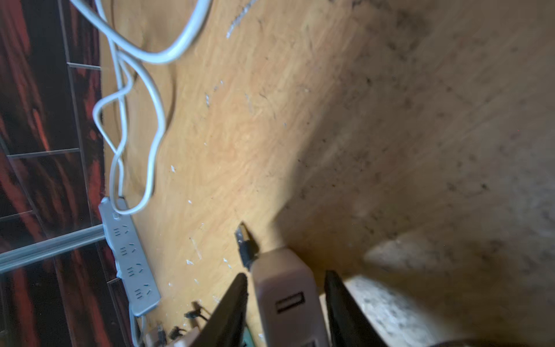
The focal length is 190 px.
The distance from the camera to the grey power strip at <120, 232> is 15.8 in.
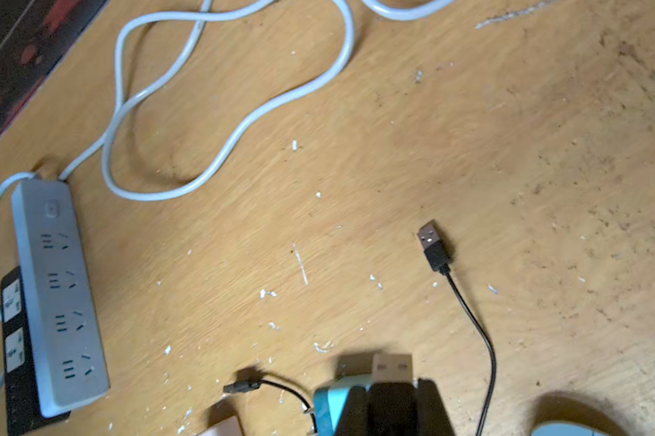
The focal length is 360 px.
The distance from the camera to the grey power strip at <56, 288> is 14.0 in.
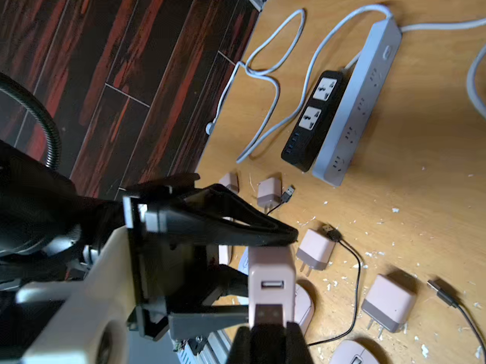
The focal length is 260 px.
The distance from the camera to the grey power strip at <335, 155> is 14.4 in.
